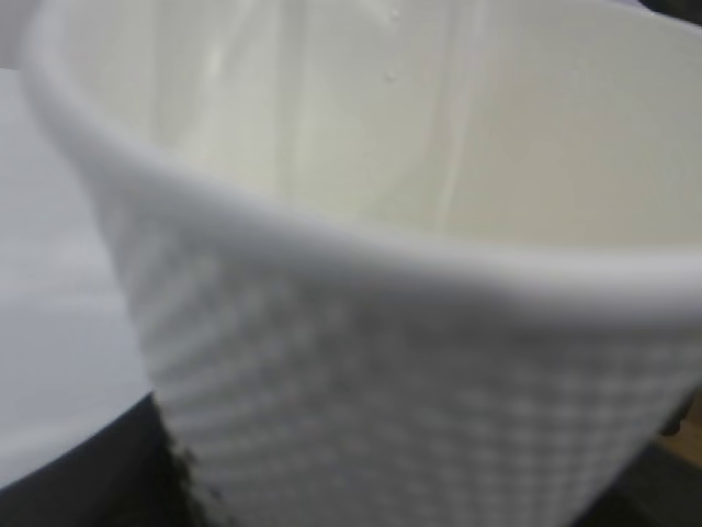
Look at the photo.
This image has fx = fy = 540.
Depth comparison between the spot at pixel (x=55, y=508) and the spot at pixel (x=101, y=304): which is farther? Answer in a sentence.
Between the spot at pixel (x=55, y=508) and the spot at pixel (x=101, y=304), the one lying at greater depth is the spot at pixel (x=101, y=304).
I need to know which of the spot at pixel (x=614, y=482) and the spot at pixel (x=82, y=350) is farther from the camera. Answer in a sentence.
Of the spot at pixel (x=614, y=482) and the spot at pixel (x=82, y=350), the one with the larger depth is the spot at pixel (x=82, y=350).
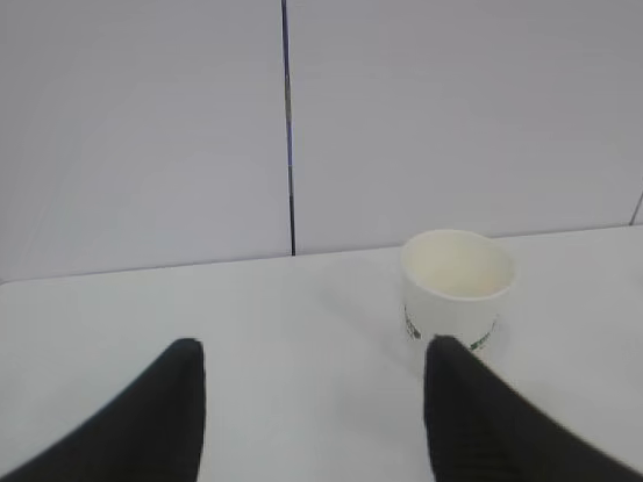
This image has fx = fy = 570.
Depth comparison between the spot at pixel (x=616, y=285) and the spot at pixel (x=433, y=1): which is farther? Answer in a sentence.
Between the spot at pixel (x=616, y=285) and the spot at pixel (x=433, y=1), the one lying at greater depth is the spot at pixel (x=616, y=285).
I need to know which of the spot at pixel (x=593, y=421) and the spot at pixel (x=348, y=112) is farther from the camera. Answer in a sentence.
Of the spot at pixel (x=593, y=421) and the spot at pixel (x=348, y=112), the one with the larger depth is the spot at pixel (x=348, y=112).
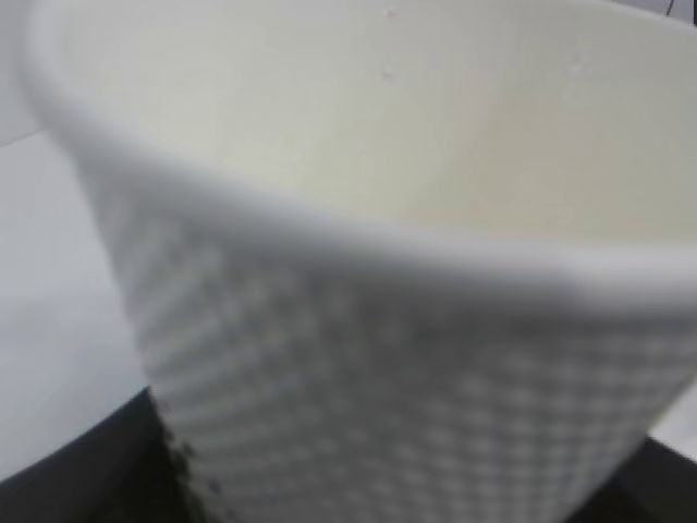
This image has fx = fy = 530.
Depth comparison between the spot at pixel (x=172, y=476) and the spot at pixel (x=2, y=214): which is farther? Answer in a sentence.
Between the spot at pixel (x=172, y=476) and the spot at pixel (x=2, y=214), the one lying at greater depth is the spot at pixel (x=2, y=214).
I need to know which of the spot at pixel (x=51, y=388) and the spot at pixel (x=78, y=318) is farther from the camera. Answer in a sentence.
Of the spot at pixel (x=51, y=388) and the spot at pixel (x=78, y=318), the one with the larger depth is the spot at pixel (x=78, y=318).
